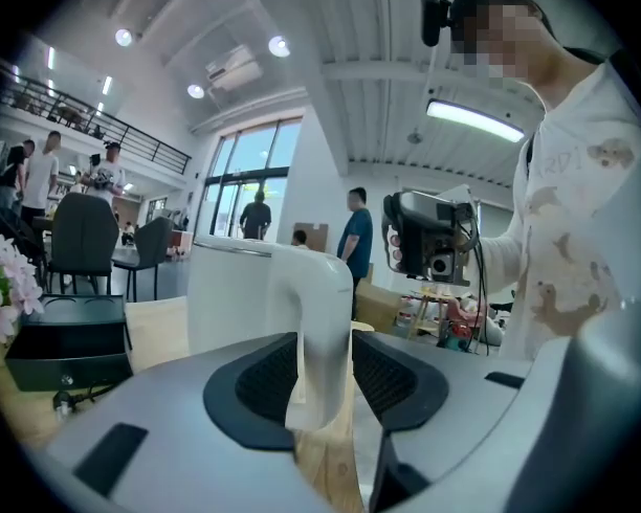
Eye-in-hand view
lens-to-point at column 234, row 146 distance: 4.23 metres
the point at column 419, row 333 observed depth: 2.09 metres
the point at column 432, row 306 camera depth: 2.21 metres
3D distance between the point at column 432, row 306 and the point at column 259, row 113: 6.35 metres
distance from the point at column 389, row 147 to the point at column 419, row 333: 3.10 metres
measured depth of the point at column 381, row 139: 2.08 metres
